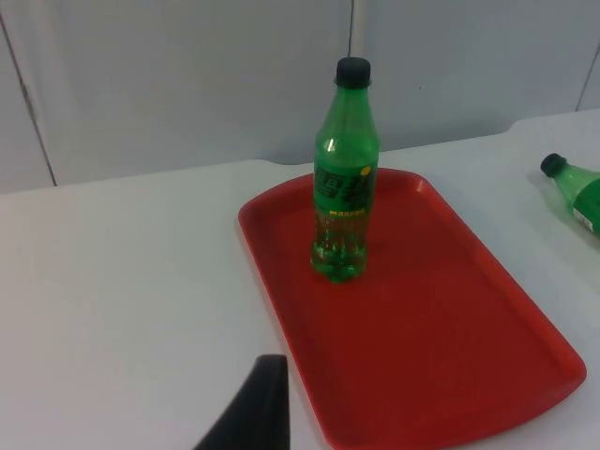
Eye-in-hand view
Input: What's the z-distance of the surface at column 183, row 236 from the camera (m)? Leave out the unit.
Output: 0.679
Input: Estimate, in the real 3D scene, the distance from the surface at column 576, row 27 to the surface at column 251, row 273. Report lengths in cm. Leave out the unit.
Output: 58.4
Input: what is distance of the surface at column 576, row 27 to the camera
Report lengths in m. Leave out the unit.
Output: 0.818
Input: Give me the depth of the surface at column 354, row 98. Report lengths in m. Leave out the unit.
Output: 0.495
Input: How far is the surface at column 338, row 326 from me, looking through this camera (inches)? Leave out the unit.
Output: 22.7
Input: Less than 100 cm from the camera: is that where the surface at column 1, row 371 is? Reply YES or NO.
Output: YES.
